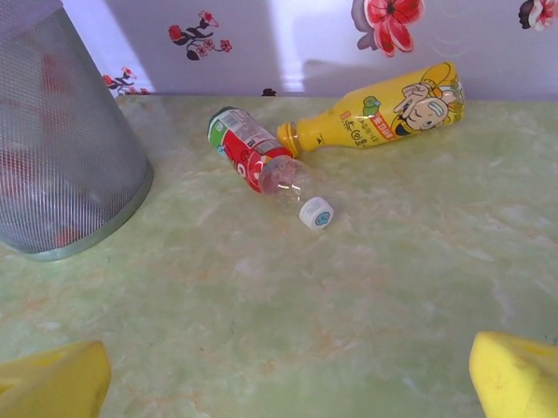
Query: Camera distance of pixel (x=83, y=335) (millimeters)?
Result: 361 mm
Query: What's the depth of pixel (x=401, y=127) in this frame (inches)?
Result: 15.7 in
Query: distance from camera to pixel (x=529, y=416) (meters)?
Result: 0.071 m
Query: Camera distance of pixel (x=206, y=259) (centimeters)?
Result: 38.9 cm
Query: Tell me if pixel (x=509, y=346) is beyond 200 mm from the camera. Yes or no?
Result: no
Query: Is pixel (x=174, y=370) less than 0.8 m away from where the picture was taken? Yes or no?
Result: yes
